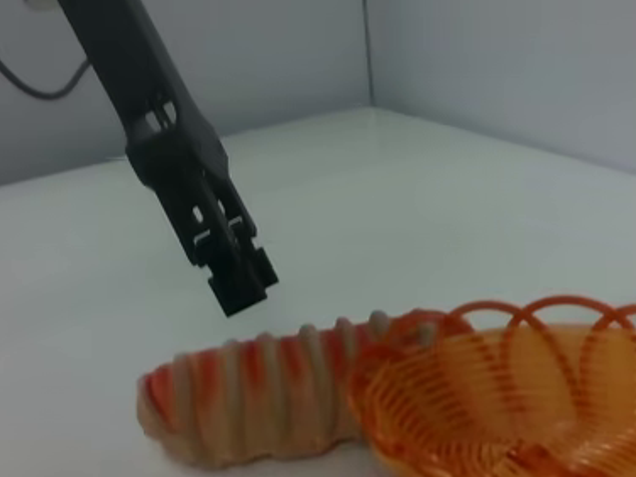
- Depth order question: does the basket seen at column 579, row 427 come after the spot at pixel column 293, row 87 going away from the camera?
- No
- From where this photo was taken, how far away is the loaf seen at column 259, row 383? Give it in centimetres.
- The camera is 40.3 centimetres from the loaf seen at column 259, row 383.
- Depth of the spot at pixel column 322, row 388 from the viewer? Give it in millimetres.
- The camera is 407 millimetres from the spot at pixel column 322, row 388.
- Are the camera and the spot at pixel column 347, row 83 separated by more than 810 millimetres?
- Yes
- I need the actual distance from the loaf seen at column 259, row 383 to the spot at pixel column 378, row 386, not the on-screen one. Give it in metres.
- That's roughly 0.047 metres.
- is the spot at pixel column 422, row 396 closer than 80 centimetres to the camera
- Yes
